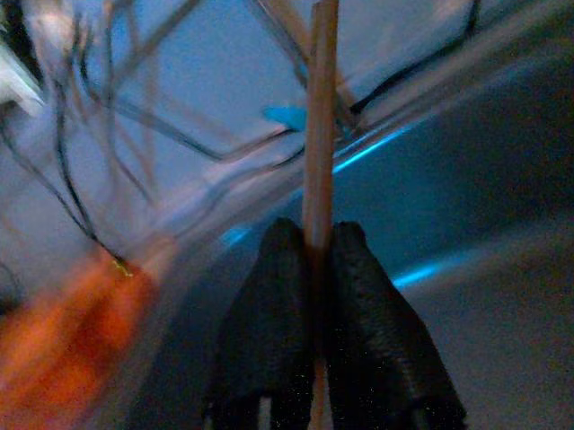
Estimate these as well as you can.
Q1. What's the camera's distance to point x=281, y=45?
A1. 35.1cm.

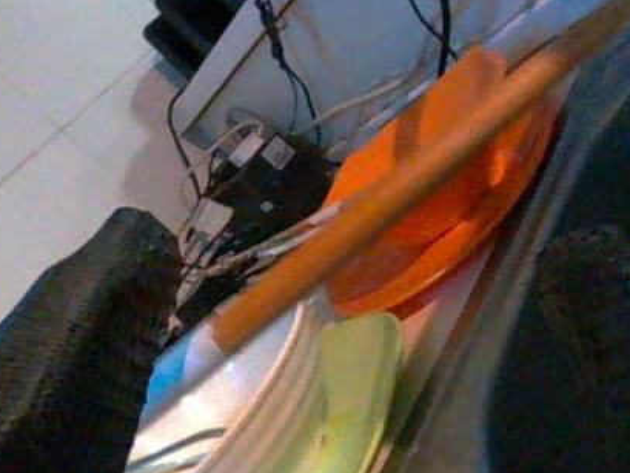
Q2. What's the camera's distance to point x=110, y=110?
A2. 91.3cm.

